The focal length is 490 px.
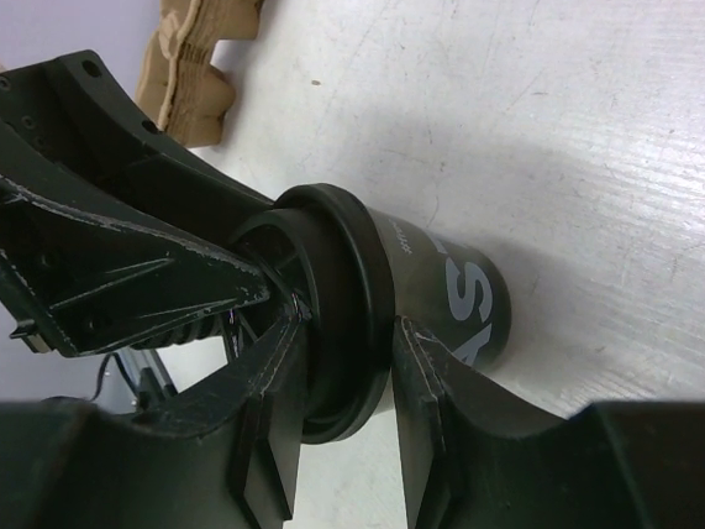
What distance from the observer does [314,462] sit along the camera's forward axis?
0.324 metres

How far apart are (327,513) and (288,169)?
0.788 ft

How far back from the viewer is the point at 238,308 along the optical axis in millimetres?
182

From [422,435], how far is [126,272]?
132 millimetres

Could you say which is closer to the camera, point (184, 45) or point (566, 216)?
point (566, 216)

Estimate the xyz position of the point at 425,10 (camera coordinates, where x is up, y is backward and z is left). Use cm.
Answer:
(14.1, -26.4, -4.0)

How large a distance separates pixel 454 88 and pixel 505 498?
227mm

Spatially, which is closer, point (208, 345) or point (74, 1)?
point (208, 345)

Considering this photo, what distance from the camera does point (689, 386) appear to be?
15.8cm

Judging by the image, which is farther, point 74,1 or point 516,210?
point 74,1

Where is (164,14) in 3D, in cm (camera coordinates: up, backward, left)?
(22.7, -43.3, 17.1)

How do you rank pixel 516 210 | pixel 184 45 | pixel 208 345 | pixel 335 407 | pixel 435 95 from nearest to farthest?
pixel 335 407 < pixel 516 210 < pixel 435 95 < pixel 184 45 < pixel 208 345

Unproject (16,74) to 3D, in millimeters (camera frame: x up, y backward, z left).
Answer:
(72, -180, 127)

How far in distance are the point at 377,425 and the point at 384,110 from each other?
0.183 metres

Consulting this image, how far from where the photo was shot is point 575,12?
7.66 inches

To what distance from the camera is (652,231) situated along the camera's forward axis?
169mm

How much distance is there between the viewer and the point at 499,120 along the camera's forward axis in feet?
0.729

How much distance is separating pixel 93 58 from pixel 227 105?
0.269 m

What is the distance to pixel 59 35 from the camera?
1.942 ft

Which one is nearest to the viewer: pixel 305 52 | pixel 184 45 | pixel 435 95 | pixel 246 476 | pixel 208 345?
pixel 246 476

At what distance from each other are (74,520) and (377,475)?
10.50 inches

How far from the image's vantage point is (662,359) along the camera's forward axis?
0.541ft

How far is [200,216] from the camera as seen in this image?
0.677 feet
